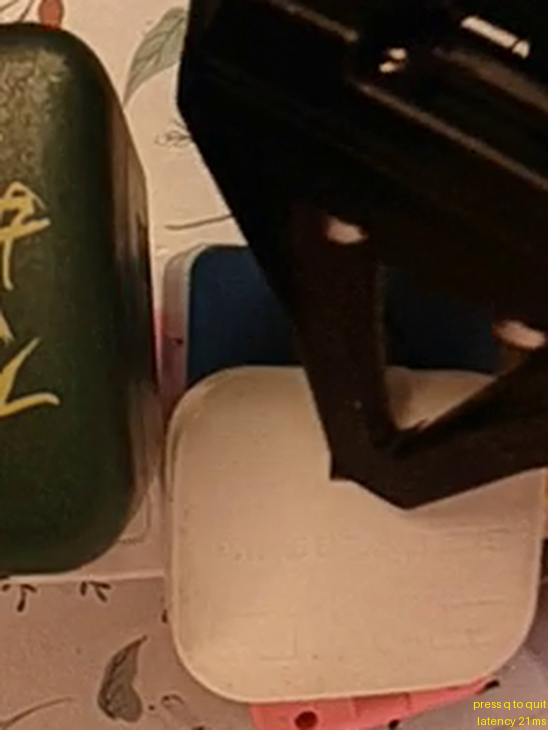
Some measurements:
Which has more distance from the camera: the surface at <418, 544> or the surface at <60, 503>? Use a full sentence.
Seen from the camera, of the surface at <60, 503> and the surface at <418, 544> the further one is the surface at <418, 544>.
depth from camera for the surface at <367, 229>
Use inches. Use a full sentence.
The depth of the surface at <367, 229> is 3.3 in.
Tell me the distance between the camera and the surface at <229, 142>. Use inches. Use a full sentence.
The distance from the camera to the surface at <229, 142> is 3.5 in.
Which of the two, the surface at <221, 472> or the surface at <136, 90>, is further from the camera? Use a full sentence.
Between the surface at <221, 472> and the surface at <136, 90>, the greater distance from the camera belongs to the surface at <136, 90>.
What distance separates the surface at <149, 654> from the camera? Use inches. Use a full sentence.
The scene depth at the surface at <149, 654> is 9.6 in.
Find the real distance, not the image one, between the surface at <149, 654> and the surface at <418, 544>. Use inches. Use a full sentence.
The estimated distance from the surface at <418, 544> to the surface at <149, 654> is 5.1 in.
